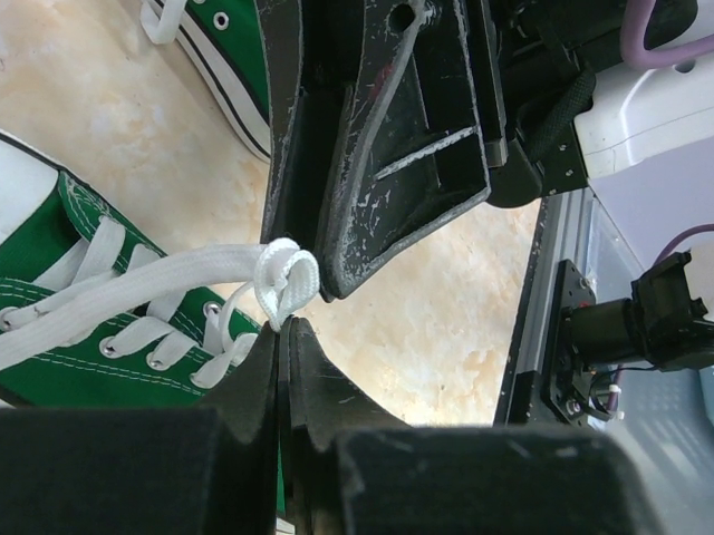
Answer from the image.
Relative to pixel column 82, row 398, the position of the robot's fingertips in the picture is higher.
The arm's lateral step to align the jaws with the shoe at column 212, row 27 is 43 millimetres to the left.
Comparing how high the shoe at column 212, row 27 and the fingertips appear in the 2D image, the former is higher.
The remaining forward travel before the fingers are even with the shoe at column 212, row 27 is 194 millimetres.
